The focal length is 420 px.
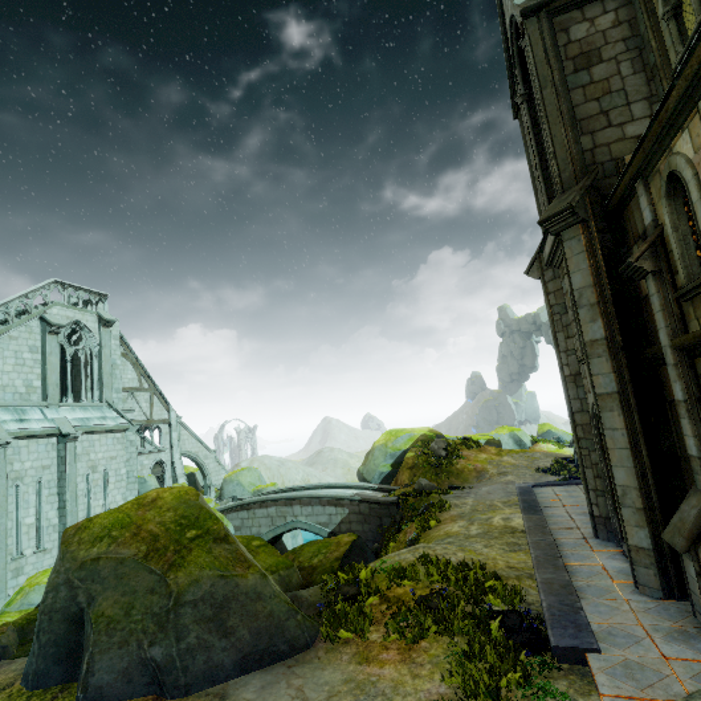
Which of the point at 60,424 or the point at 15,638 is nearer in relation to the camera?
the point at 15,638

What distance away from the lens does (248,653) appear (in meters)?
8.28

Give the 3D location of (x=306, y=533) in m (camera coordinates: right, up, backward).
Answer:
(-6.18, -25.20, -57.52)

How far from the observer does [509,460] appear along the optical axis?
90.8 feet

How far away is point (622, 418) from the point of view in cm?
944

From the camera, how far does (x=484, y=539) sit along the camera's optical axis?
1398cm

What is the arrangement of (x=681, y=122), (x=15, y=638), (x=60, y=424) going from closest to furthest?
(x=681, y=122) < (x=15, y=638) < (x=60, y=424)

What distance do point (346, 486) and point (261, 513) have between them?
17.7 ft

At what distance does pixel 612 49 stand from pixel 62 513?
2565 cm

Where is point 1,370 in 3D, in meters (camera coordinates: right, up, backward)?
(-15.87, -0.93, -18.32)

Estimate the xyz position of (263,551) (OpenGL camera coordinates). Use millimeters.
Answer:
(-2570, -5860, -12062)

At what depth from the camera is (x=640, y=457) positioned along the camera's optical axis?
928 centimetres

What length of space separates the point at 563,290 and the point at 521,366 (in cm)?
7295

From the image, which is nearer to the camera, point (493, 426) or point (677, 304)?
point (677, 304)

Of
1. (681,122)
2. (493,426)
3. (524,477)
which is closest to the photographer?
(681,122)

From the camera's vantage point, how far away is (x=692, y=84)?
20.6 feet

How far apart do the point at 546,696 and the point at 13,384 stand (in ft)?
73.9

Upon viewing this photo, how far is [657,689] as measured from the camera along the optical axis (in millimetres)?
6103

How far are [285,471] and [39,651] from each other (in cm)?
5872

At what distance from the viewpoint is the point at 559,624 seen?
7.93m

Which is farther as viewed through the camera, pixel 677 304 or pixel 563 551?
pixel 563 551

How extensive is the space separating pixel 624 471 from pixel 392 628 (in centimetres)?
594

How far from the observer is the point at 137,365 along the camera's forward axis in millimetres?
29901
